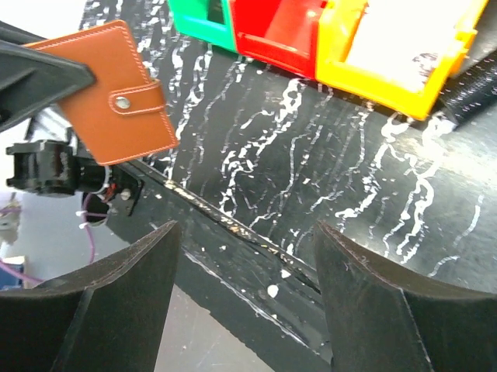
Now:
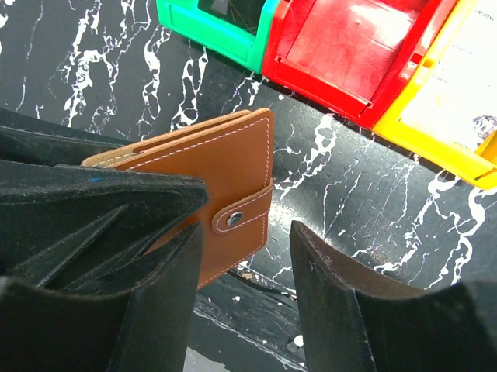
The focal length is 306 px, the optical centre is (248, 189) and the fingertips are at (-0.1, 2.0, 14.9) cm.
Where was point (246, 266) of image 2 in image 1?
[231, 216]
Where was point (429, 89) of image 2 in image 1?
[364, 34]
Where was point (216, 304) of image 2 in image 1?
[207, 253]
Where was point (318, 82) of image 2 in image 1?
[270, 46]
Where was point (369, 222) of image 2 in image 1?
[330, 170]
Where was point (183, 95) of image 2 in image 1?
[194, 82]
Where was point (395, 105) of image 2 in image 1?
[320, 48]
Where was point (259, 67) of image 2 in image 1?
[234, 46]
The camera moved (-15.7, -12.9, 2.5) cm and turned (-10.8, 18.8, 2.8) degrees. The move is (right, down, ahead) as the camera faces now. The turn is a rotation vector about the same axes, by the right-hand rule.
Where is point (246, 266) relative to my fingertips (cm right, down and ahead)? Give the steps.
Same point in image 1: (231, 216)
Lens distortion: small
With the camera's turn undone = (231, 216) rotated by (10.8, -18.8, -2.8) degrees = (124, 161)
Shift in x = 124 − 246 = -122 px
Pixels from centre = 124 − 248 = -124 px
Depth = (focal length × move right − pixels from centre × move ahead) ÷ shift = (306 × (-15.7) − (-124) × 2.5) ÷ (-122) = (-4804.2 − (-310)) ÷ (-122) = -4494.2 ÷ (-122) = 36.8 cm
Right of the camera = (x − centre x) × depth ÷ focal length = (246 − 248) × 36.8 ÷ 306 = -0.2 cm
Down from the camera = (y − centre y) × depth ÷ focal length = (266 − 189) × 36.8 ÷ 306 = 9.3 cm
Offset = (right, down, depth) − fingertips = (-0.2, 9.3, 36.8) − (-0.1, 2.0, 14.9) = (-0.1, 7.3, 21.9) cm
Between the fingers? no
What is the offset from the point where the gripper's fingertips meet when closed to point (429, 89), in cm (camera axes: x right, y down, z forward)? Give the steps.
Same point in image 1: (364, 34)
Lens distortion: small
With the camera's turn undone = (364, 34) rotated by (10.8, -18.8, -2.8) degrees = (256, -37)
Shift in x = 256 − 429 = -173 px
Pixels from centre = 256 − 248 = 8 px
Depth = (focal length × move right − pixels from centre × move ahead) ÷ shift = (306 × (-15.7) − 8 × 2.5) ÷ (-173) = (-4804.2 − 20) ÷ (-173) = -4824.2 ÷ (-173) = 27.9 cm
Right of the camera ≈ 16.7 cm
Down from the camera ≈ -9.2 cm
Offset = (right, down, depth) − fingertips = (16.7, -9.2, 27.9) − (-0.1, 2.0, 14.9) = (16.8, -11.2, 13.0) cm
Between the fingers? no
